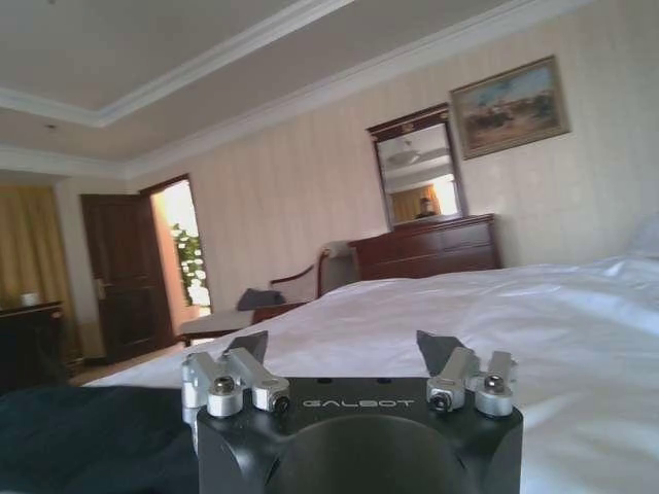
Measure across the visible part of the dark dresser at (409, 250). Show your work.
Actual size ≈ 110.2 cm
Endpoints: (355, 257), (495, 240)
Size in the image = √((495 - 355)² + (257 - 240)²) = 141 px
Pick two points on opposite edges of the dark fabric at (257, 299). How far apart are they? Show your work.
Actual size ≈ 46.5 cm
Endpoints: (240, 299), (284, 299)
Size in the image = 284 - 240 = 44 px
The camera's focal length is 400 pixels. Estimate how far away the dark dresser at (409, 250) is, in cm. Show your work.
Distance = focal length × actual size / size in the image = 400 × 110.2 / 141 = 312.6 cm
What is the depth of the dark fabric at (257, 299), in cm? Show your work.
Distance = focal length × actual size / size in the image = 400 × 46.5 / 44 = 422.7 cm
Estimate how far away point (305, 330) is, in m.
0.89
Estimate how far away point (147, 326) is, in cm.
500.5
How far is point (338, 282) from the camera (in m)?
3.47
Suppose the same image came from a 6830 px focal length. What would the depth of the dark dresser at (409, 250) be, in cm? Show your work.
Distance = focal length × actual size / size in the image = 6830 × 110.2 / 141 = 5338.1 cm
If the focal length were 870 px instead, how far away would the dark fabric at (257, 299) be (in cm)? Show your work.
Distance = focal length × actual size / size in the image = 870 × 46.5 / 44 = 919.4 cm
